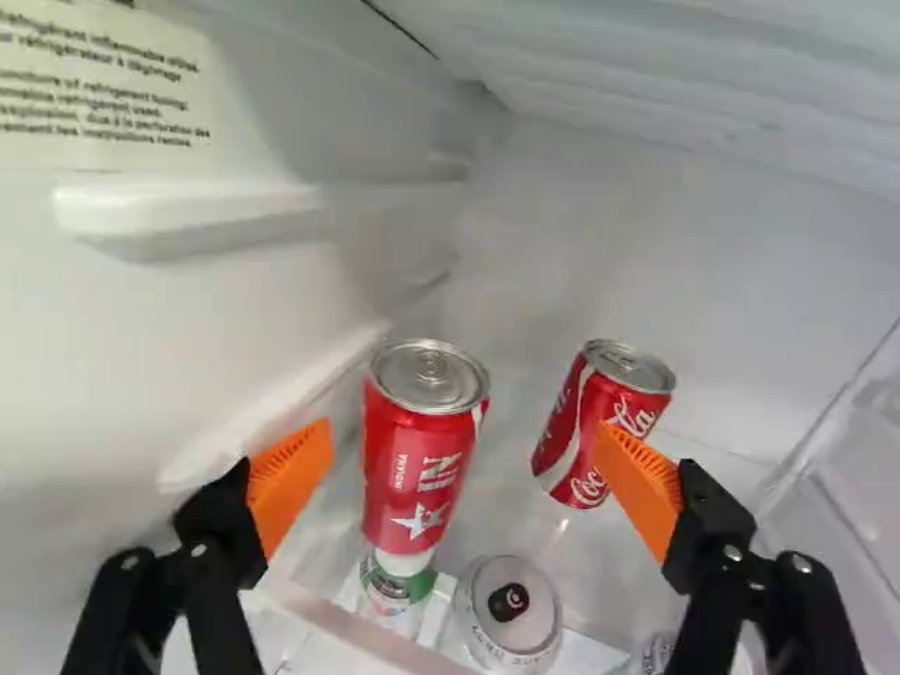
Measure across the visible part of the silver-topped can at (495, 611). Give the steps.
True size ~ 6.3 cm
Edges: (451, 600), (563, 629)
Size in pixels = sqrt((563 - 451)**2 + (629 - 600)**2) = 116 px
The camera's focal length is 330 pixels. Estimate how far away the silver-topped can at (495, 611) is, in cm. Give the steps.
Depth = focal length * true size / size in pixels = 330 * 6.3 / 116 = 17.9 cm
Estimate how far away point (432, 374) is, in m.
0.150
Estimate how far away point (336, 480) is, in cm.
22.5
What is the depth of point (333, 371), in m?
0.177
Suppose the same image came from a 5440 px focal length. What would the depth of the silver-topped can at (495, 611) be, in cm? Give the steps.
Depth = focal length * true size / size in pixels = 5440 * 6.3 / 116 = 295.4 cm
